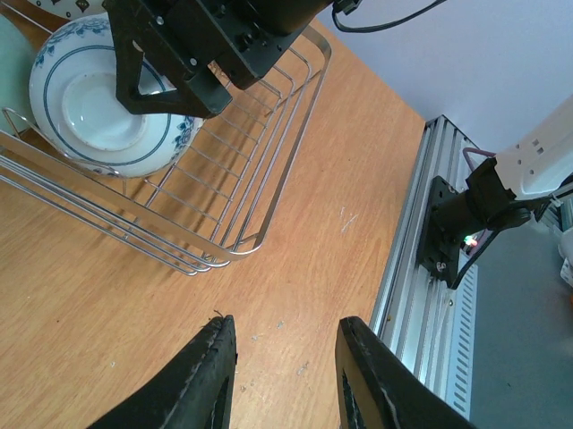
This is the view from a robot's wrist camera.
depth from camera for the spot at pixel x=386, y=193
Somewhere near 20.6 inches.
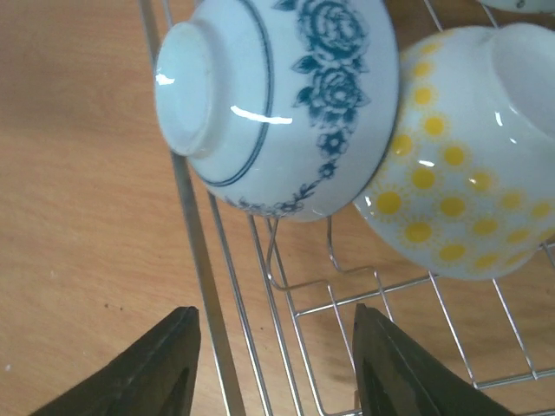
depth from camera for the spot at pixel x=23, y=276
Somewhere near 12.6 inches.
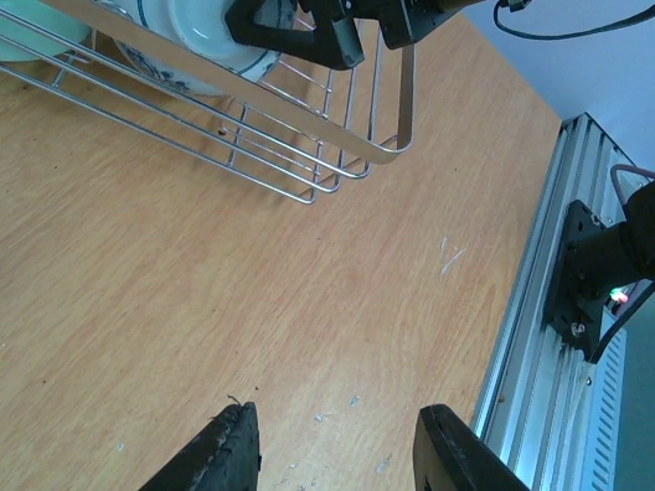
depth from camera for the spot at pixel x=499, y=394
Somewhere near 15.9 inches.
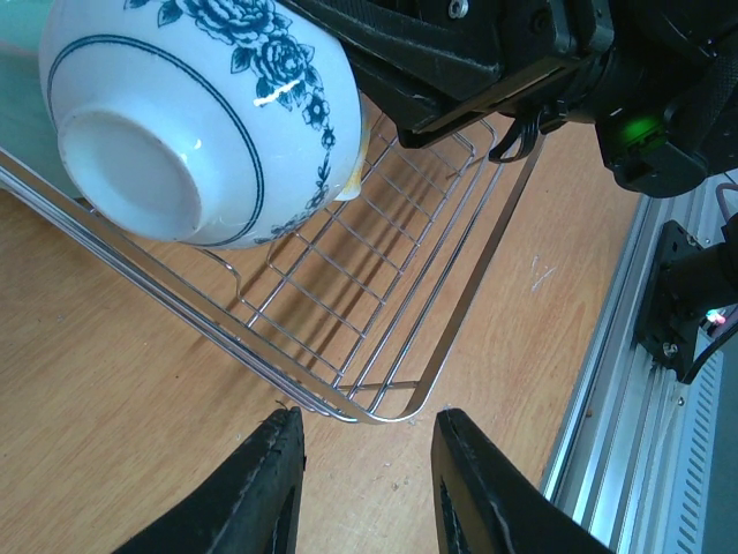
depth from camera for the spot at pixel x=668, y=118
Somewhere near 8.9 inches.
